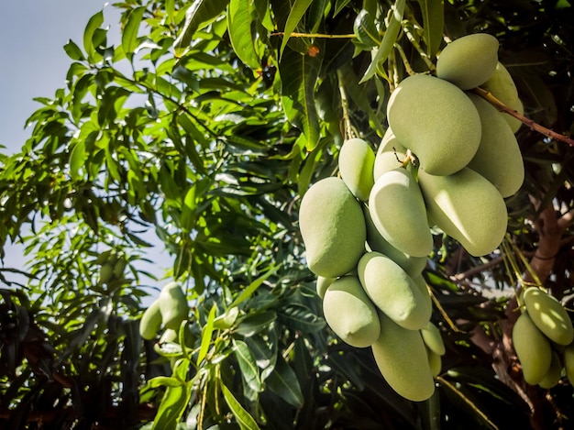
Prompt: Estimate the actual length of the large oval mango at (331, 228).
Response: 115 mm

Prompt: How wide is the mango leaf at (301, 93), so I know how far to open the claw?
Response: 49 mm

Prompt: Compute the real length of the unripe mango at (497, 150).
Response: 114 mm

